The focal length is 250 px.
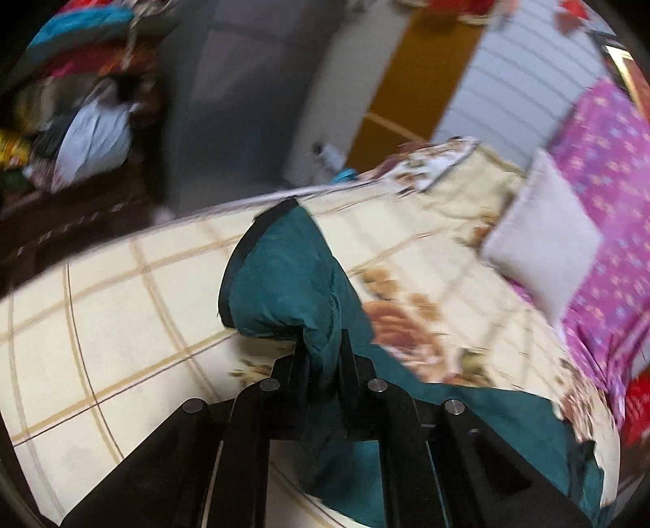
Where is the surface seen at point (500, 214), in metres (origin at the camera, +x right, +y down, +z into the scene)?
(0.509, -0.169, 0.584)

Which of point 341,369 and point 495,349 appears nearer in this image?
point 341,369

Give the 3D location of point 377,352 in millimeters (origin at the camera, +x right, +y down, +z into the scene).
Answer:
(43, 66, 198)

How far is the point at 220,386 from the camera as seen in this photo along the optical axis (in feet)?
0.527

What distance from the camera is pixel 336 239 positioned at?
34.0cm

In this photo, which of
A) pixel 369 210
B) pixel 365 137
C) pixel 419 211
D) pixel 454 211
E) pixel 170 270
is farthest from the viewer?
pixel 365 137

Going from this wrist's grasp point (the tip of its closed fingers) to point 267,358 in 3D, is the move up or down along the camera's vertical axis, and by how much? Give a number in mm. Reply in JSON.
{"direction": "down", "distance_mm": 36}

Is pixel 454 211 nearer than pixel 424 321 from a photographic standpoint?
No

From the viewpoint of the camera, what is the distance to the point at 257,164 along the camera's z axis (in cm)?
119.5

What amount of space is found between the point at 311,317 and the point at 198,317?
5.51 inches

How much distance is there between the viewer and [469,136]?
0.715 metres

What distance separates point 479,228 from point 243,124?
1.009 metres

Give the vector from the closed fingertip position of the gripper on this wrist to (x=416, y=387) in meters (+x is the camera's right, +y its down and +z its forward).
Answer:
(0.080, 0.066, 0.062)

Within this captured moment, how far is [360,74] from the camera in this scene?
36.91 inches

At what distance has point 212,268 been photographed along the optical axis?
236 millimetres

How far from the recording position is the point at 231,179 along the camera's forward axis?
3.593ft

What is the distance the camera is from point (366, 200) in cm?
42.0

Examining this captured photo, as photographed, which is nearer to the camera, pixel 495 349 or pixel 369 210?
pixel 495 349

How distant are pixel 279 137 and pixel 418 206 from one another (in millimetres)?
939

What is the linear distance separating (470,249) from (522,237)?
0.537 ft

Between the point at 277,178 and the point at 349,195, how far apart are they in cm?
110.4

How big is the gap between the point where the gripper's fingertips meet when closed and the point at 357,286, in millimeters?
172

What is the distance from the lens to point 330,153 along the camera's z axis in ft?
4.070

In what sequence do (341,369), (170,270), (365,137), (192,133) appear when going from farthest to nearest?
(365,137) → (192,133) → (170,270) → (341,369)

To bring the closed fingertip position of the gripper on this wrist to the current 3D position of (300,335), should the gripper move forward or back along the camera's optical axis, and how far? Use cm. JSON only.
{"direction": "back", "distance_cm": 2.6}

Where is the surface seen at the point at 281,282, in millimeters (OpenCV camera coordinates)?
(-19, 5, 110)
